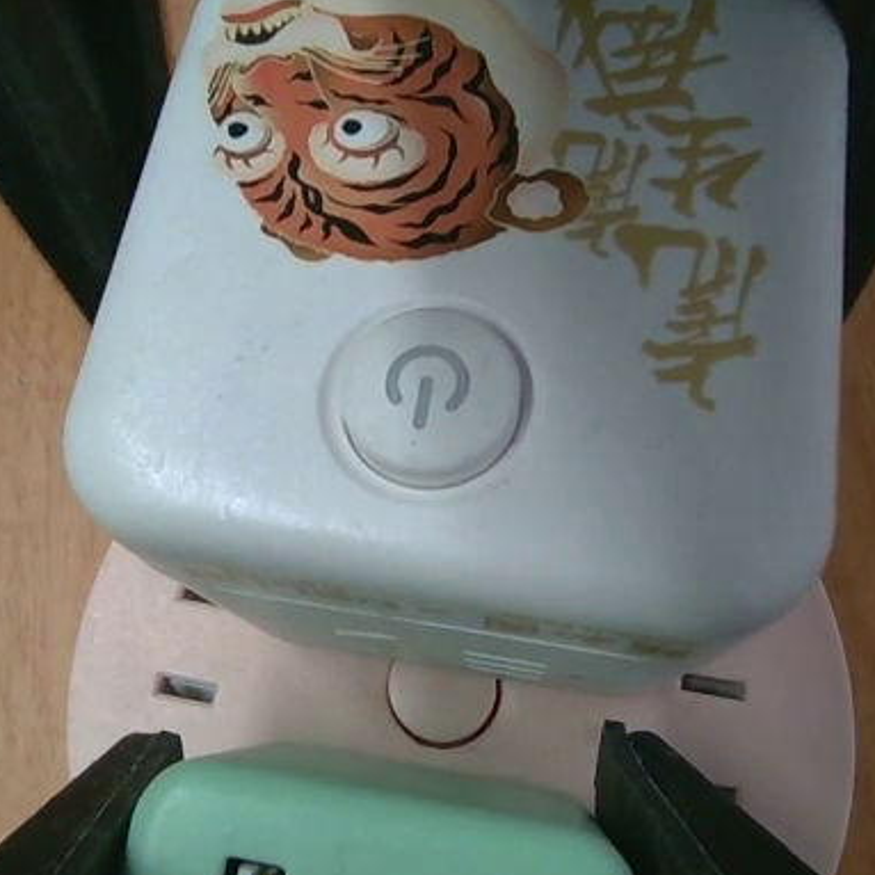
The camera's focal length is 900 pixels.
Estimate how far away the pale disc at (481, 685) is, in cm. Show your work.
Physical size ~ 11.9 cm
Endpoints: (79, 629), (855, 738)
Size in the image = sqrt((855 - 79)**2 + (738 - 629)**2) = 784 px
Distance from the camera = focal length * physical size / size in the image = 900 * 11.9 / 784 = 13.7 cm
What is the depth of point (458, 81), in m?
0.07
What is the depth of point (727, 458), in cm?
5.8
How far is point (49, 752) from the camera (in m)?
0.14
